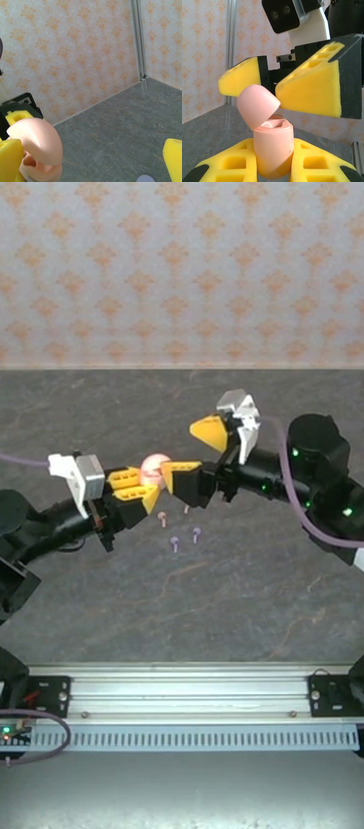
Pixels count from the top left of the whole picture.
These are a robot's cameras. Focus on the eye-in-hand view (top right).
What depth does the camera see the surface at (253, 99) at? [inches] about 2.8in
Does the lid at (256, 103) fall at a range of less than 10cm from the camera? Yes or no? yes
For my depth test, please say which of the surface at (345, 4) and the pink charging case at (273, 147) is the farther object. the surface at (345, 4)
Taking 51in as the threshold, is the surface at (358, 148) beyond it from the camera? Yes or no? no
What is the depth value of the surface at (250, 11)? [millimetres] about 779mm
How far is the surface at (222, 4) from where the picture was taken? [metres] about 0.755m
